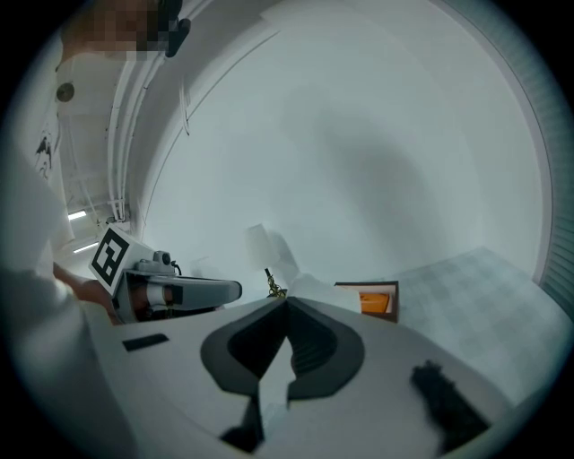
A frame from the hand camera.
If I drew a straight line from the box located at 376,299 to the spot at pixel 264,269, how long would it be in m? In the real scene, the box located at 376,299 and the spot at pixel 264,269 are separated by 0.396 meters, point to point.
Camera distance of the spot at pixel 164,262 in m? The depth of the spot at pixel 164,262 is 0.148 meters.
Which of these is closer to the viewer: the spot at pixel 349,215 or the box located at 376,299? Comparing the spot at pixel 349,215 with the box located at 376,299, the nearer to the camera is the box located at 376,299.
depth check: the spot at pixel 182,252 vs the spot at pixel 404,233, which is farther Between the spot at pixel 182,252 and the spot at pixel 404,233, the object deeper in the scene is the spot at pixel 182,252.
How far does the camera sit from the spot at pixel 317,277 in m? The spot at pixel 317,277 appears at a camera distance of 0.602 meters.
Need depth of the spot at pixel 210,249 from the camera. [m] Along the camera's viewing axis, the spot at pixel 210,249 is 0.920 meters out.
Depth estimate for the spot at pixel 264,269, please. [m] From where the picture was taken, the spot at pixel 264,269 is about 0.519 meters away.
